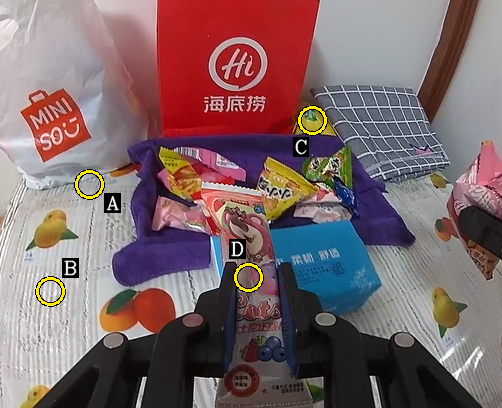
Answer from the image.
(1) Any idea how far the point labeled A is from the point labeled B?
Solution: 0.180 m.
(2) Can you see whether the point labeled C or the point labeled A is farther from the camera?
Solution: The point labeled C.
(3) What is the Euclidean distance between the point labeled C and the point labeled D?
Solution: 0.417 m.
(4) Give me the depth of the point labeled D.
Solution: 0.106 m.
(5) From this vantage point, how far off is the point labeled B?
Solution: 0.220 m.
